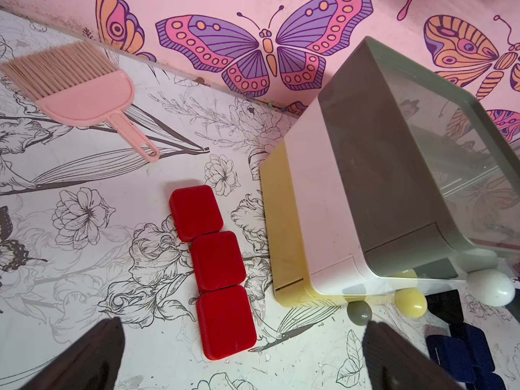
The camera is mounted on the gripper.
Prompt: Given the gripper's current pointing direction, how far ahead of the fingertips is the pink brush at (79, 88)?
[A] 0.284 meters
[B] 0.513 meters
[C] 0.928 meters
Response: A

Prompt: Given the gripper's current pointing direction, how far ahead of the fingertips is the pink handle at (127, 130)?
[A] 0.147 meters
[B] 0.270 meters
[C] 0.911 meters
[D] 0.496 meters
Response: B

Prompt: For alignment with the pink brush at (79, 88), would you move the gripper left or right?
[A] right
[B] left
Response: B

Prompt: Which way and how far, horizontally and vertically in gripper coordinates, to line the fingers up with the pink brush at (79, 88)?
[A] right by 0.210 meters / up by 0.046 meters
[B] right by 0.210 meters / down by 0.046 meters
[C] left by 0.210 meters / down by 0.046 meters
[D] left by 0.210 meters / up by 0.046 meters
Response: D

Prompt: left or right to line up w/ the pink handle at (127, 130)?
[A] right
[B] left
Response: B

